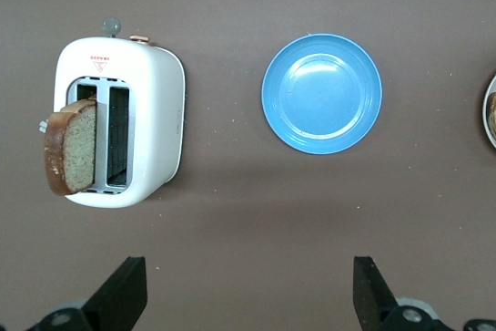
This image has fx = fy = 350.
Does dragging the toaster leftward take it away from the middle of the image?

Yes

Which way should the camera pan to bring the toaster to the centre of the view, left or right?

Left

